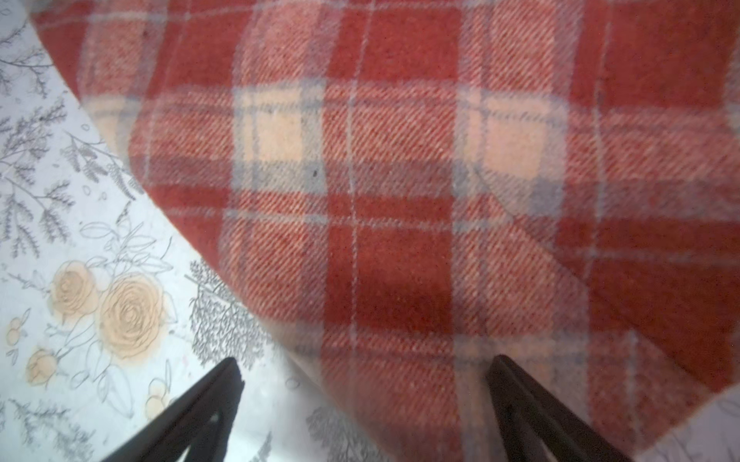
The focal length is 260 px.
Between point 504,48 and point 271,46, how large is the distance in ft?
0.31

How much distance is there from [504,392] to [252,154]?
127 mm

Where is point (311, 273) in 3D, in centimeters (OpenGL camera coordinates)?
(-2.2, -1.9, -10.7)

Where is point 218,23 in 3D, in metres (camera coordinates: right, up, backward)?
(-0.067, 0.086, -0.118)

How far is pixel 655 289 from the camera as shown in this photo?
8.9 cm

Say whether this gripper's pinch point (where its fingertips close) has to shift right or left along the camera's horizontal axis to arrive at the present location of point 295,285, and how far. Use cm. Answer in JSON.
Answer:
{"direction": "left", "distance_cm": 2.8}

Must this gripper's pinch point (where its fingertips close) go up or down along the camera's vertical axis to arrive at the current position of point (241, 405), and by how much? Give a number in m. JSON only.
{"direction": "down", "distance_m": 0.024}

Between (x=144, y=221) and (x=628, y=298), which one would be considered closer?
(x=628, y=298)

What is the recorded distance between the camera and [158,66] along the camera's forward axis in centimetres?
12.6

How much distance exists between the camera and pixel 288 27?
0.11 metres

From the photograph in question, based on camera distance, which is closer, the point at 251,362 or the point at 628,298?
the point at 628,298

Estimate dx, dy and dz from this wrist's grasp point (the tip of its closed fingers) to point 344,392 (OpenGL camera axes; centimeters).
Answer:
(-0.7, -1.2, -0.8)

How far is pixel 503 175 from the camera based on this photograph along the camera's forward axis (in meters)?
0.10

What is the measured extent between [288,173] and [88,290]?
0.13 meters

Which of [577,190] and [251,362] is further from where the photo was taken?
[251,362]

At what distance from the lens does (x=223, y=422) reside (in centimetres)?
8.5

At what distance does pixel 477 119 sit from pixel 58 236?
0.22m

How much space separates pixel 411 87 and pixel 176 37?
11.5cm

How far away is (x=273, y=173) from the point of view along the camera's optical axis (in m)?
0.11

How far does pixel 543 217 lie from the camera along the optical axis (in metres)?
0.10

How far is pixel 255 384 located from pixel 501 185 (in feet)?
0.42

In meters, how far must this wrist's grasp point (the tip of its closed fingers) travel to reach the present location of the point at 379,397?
0.01

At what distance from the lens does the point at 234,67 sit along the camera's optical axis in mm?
113

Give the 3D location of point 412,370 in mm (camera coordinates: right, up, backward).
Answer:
(18, -52, -99)

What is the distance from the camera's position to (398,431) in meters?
0.10
